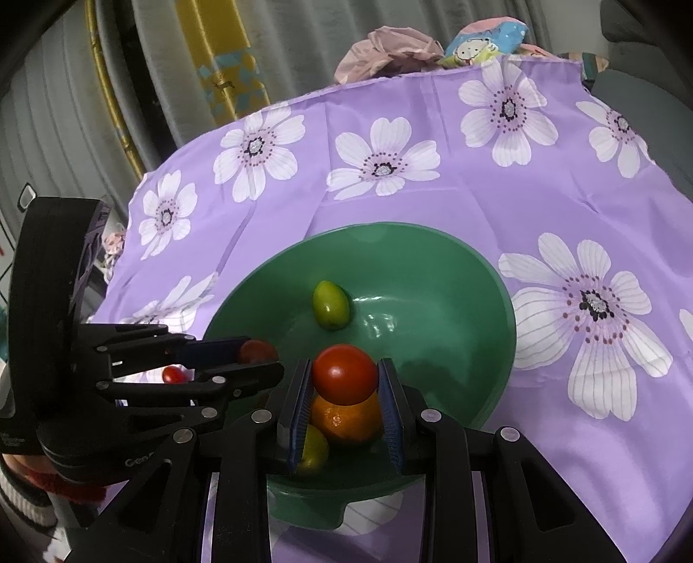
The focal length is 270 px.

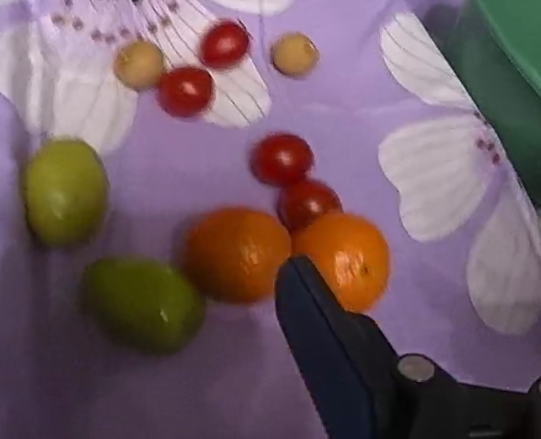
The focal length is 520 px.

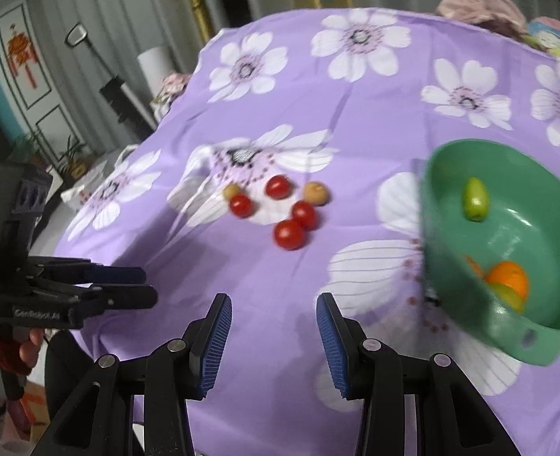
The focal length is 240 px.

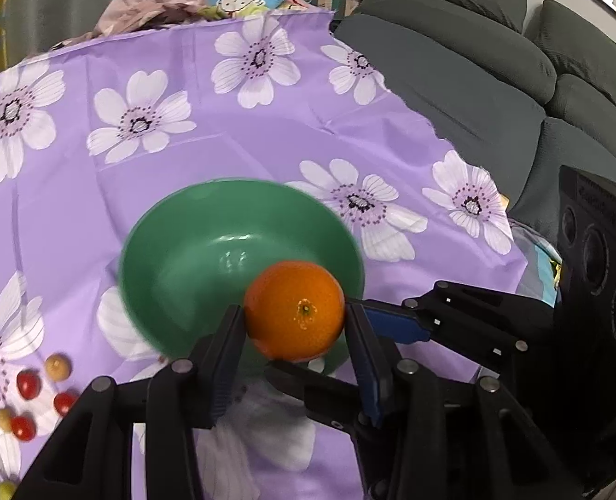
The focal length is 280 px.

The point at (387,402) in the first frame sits nine centimetres from the camera.
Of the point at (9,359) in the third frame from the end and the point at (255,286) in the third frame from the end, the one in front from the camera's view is the point at (9,359) in the third frame from the end.
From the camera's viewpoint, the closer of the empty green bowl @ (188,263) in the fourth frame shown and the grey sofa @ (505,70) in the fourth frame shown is the empty green bowl.
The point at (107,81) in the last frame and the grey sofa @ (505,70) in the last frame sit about ninety-eight centimetres from each other.
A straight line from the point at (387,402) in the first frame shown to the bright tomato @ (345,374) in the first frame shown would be two centimetres long.
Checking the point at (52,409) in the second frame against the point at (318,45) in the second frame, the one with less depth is the point at (52,409) in the second frame.
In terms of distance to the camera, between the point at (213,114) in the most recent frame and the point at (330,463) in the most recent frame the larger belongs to the point at (213,114) in the most recent frame.
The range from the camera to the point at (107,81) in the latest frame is thirty-eight centimetres.
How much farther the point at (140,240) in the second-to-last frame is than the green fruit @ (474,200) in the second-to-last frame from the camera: five centimetres.
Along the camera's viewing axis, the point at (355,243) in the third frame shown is twenty-two centimetres out.
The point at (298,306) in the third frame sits nineteen centimetres from the camera.
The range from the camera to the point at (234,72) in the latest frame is fifty-five centimetres.
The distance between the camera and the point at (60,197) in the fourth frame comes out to thirty centimetres.
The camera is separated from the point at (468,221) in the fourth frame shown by forty-nine centimetres.
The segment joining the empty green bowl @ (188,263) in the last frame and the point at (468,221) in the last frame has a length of fifty centimetres.
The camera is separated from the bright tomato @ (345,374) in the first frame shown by eleven centimetres.
